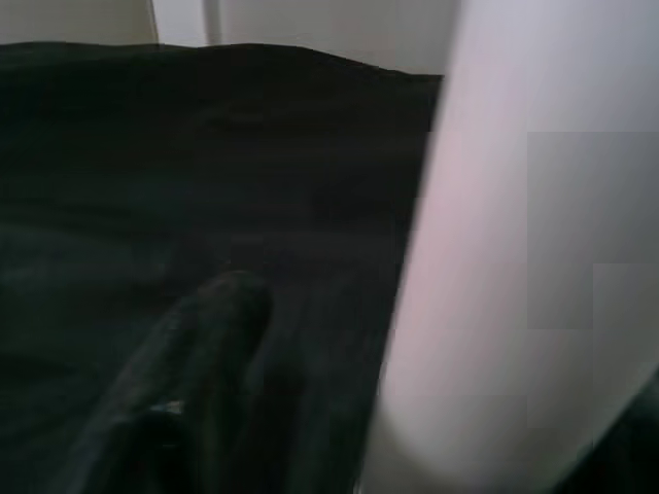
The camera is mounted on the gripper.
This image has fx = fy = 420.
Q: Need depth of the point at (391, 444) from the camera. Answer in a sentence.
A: Its depth is about 6.3 cm.
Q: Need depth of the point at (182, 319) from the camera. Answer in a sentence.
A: Its depth is about 6.9 cm.
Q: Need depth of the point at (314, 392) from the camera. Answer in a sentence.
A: Its depth is about 11.4 cm.
